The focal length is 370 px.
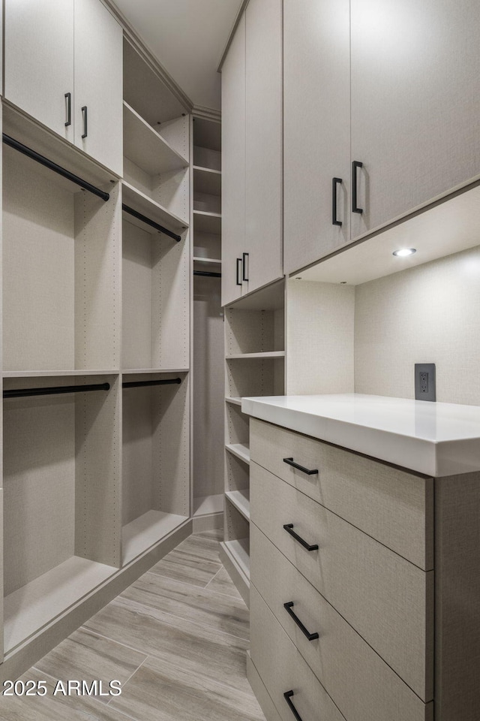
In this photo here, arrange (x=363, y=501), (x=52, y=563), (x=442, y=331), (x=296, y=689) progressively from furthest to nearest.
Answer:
1. (x=52, y=563)
2. (x=442, y=331)
3. (x=296, y=689)
4. (x=363, y=501)

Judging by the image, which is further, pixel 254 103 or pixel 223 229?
pixel 223 229

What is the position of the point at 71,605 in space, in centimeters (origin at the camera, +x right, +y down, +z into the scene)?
(-70, 101, 154)

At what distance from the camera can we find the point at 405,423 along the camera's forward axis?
708 millimetres

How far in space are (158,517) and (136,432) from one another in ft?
1.89

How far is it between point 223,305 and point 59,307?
2.82ft

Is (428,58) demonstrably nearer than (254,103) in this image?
Yes

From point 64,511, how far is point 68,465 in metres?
0.23

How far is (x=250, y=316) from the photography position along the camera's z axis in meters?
2.28

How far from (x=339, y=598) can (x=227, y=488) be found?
1.42 meters

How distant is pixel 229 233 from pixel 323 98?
97 centimetres

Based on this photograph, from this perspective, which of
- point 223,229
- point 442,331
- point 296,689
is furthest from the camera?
point 223,229

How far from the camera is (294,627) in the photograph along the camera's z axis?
37.2 inches

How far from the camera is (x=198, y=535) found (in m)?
2.43

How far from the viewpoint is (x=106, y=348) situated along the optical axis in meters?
1.84

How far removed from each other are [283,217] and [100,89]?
3.57ft

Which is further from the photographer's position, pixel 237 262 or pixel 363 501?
pixel 237 262

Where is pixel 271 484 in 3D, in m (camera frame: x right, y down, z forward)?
(0.09, 0.36, 1.09)

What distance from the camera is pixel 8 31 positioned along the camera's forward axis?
128 centimetres

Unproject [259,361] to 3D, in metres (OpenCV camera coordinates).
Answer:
(0.12, 0.01, 2.31)

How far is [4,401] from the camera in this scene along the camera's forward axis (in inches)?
61.9

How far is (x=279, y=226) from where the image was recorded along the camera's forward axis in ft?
4.78

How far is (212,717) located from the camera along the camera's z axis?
3.80 feet
